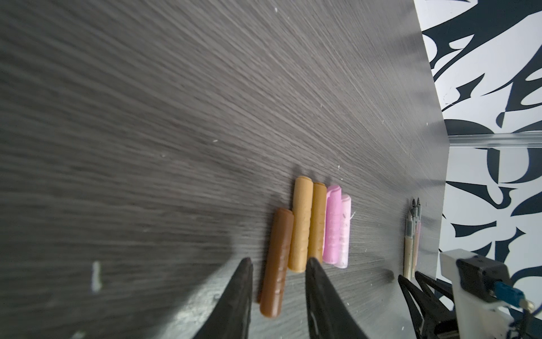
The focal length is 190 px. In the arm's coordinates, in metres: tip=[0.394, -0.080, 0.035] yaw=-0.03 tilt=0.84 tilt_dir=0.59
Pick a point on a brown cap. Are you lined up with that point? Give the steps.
Brown cap: pixel (279, 234)
Where the gripper would land if it went straight down: (250, 254)
Error right in the image ≈ 0.014 m
Error up in the image ≈ 0.010 m
Image right, in the arm's axes = (cos(yaw), sin(yaw)) = (cos(-0.03), sin(-0.03)) = (1.000, -0.030)
Image up, in the arm's axes = (-sin(yaw), cos(yaw)) = (0.030, 1.000)
Move = error right · image right + error up · image up = 0.014 · (1.000, -0.030) + 0.010 · (0.030, 1.000) = (0.014, 0.010) m
Goal = tip + move = (0.394, -0.080) + (0.014, 0.010) = (0.408, -0.070) m
Length of the move = √(0.014² + 0.010²) = 0.017 m
Lined up (within 0.02 m)? 0.017 < 0.02, so yes
